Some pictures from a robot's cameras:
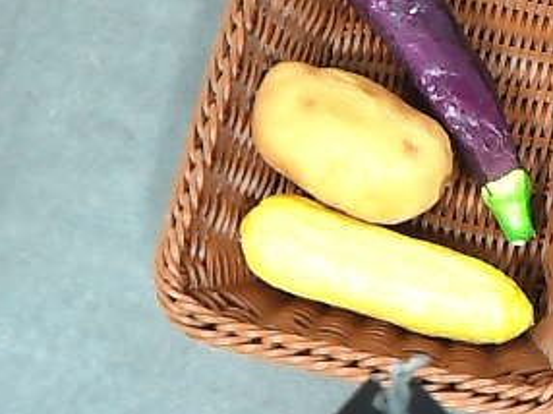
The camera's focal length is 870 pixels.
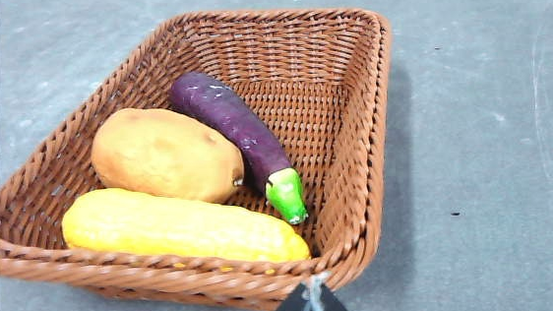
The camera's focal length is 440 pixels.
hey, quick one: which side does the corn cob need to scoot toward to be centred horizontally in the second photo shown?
right

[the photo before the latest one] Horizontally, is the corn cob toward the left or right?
right

